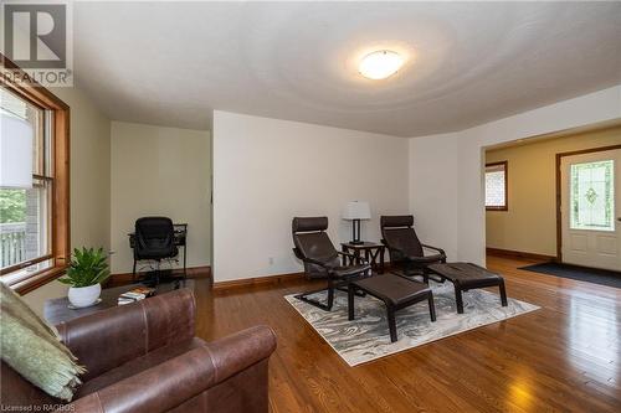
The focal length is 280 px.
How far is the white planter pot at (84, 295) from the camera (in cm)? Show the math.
Endpoints: (67, 297), (100, 293)
Actual size: about 21.5 cm
Size in pixels = sqrt((100 - 67)^2 + (297 - 293)^2) = 33 px
Depth = focal length * actual size / size in pixels = 280 * 21.5 / 33 = 182.4 cm
